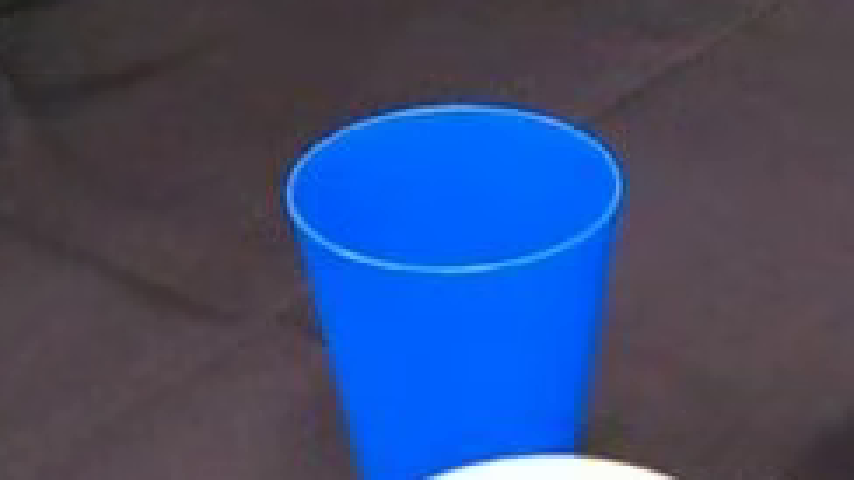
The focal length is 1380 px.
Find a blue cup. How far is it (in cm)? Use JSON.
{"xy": [453, 303], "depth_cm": 24.0}
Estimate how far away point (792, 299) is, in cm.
37.1
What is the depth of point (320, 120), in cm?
46.5
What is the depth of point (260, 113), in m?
0.471
